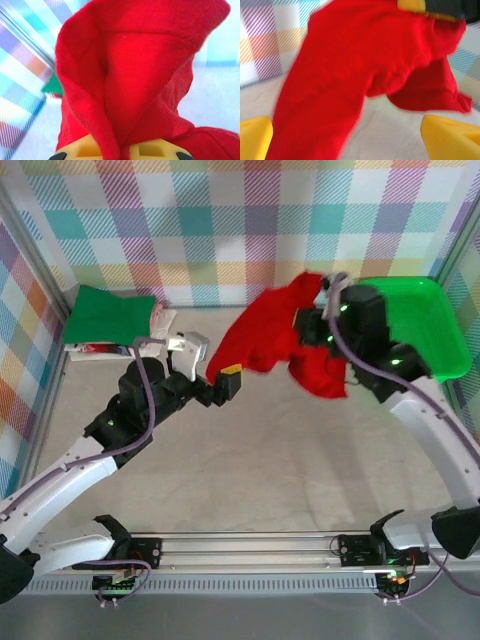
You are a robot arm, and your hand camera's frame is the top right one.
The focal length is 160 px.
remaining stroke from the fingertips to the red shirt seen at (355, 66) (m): 0.08
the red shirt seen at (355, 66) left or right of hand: right
